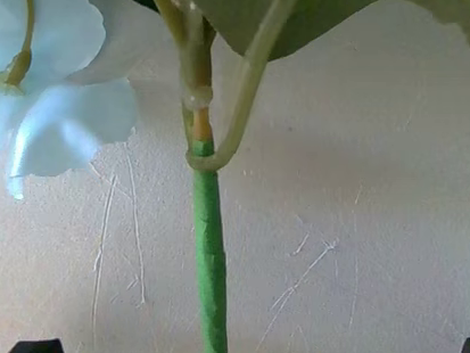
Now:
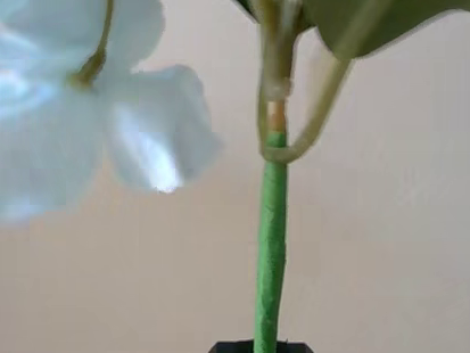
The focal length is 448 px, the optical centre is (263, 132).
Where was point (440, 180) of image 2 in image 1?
[383, 201]
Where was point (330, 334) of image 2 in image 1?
out of view
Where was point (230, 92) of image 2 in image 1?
out of view
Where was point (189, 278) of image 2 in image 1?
out of view
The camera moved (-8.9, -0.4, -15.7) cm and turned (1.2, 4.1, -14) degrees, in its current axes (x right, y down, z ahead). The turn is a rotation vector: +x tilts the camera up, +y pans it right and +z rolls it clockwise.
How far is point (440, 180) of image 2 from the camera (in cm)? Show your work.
Match in image 1: (383, 201)
Lens distortion: small
Corrected for the turn = (383, 201) rotated by (-1.2, -4.1, 14) degrees = (329, 232)
Disparity in x = 329 − 440 = -111 px
Pixels from centre = 329 − 263 = 66 px
Depth = (focal length × move right − pixels from centre × move ahead) / disparity = (448 × (-8.9) − 66 × (-15.7)) / (-111) = (-3987.2 − (-1036.2)) / (-111) = -2951 / (-111) = 26.6 cm
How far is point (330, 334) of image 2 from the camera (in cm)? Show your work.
Match in image 1: out of view, so can't triangulate
Depth ≈ 27.7 cm
